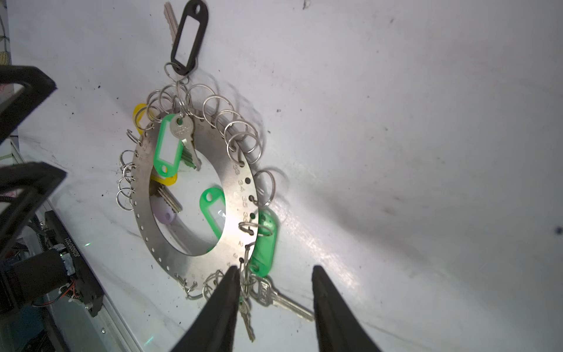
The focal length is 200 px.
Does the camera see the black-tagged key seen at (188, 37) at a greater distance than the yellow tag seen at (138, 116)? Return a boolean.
False
